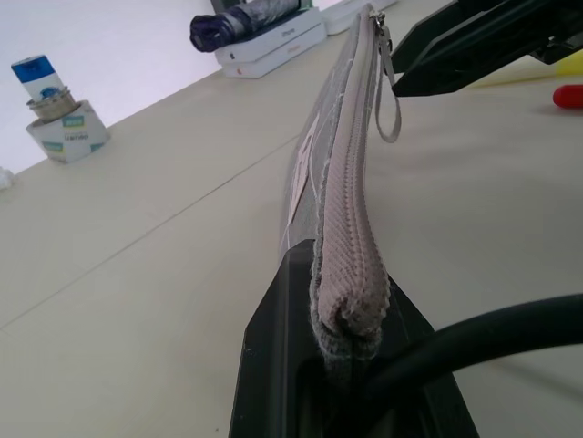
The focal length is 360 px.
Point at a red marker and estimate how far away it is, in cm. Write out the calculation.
Location: (567, 96)
Opposite edges: (567, 85), (567, 108)
Size in pixels = 108 - 85 = 23 px
Physical size: about 1.7 cm
Distance from the camera = focal length * physical size / size in pixels = 360 * 1.7 / 23 = 26.6 cm
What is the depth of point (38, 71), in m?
0.47
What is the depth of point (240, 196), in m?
0.31
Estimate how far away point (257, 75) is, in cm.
56.8
